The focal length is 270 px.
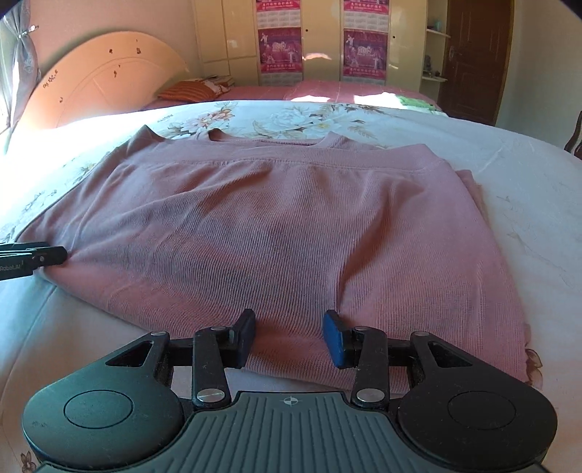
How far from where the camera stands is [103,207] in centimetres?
24.7

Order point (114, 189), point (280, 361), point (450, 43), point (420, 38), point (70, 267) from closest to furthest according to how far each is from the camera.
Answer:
point (280, 361) < point (70, 267) < point (114, 189) < point (420, 38) < point (450, 43)

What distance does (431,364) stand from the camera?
0.07m

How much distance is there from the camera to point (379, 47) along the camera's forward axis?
5.932 feet

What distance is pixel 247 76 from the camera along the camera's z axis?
218.5 cm

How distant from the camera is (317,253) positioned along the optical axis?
0.602 feet

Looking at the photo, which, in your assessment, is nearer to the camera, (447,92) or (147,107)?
(147,107)

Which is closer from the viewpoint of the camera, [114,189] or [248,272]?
[248,272]

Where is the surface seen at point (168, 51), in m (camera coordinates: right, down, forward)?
(-0.971, -1.578, 1.544)

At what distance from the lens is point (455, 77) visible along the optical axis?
2.11 metres

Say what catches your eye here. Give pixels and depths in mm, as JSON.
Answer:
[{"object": "bed", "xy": [509, 189], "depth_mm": 256}]

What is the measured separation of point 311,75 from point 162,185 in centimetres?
244.1

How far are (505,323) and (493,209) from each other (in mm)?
152

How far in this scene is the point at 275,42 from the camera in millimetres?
1910

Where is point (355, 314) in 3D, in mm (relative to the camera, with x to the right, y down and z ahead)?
(35, 34, 141)

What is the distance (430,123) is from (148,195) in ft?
1.45

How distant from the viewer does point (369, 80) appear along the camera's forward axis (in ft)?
6.77

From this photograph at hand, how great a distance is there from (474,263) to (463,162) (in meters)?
0.20
